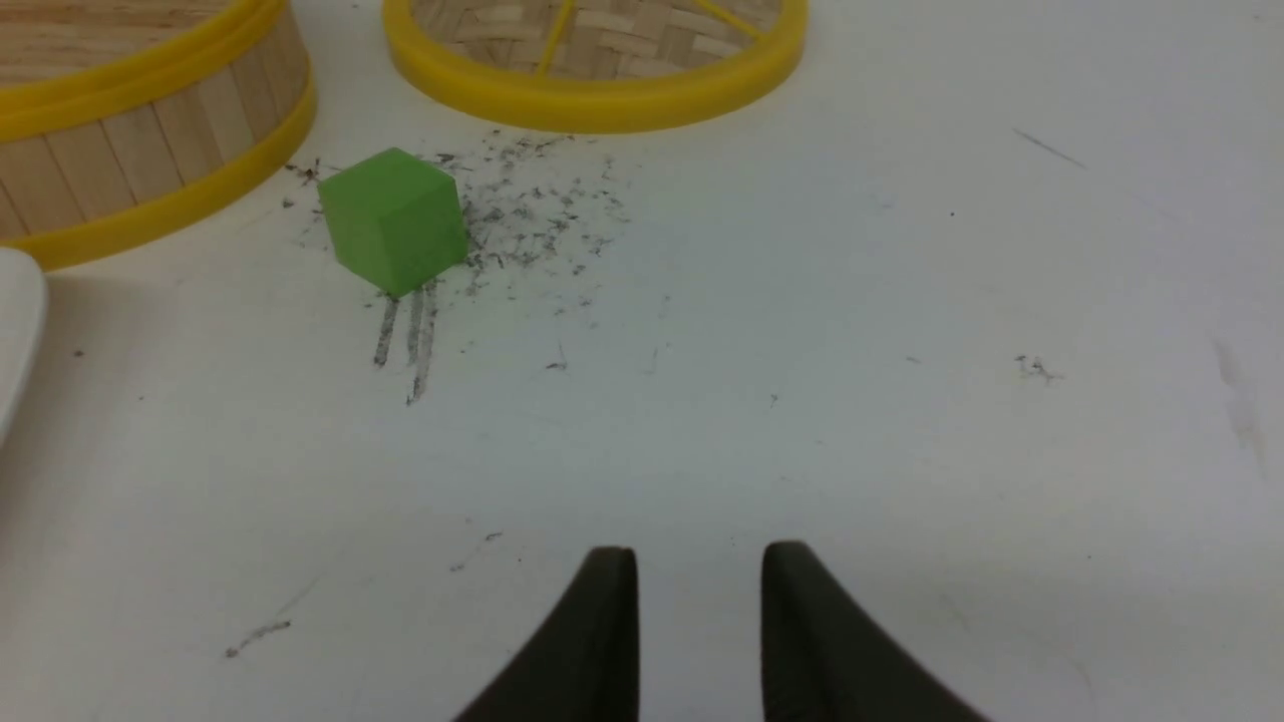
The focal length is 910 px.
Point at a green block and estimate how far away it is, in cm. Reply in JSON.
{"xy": [389, 202], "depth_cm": 31.3}
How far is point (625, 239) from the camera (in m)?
0.359
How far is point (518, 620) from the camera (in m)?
0.236
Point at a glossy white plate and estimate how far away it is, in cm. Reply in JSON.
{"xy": [24, 297], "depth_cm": 28.7}
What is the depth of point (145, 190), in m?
0.341
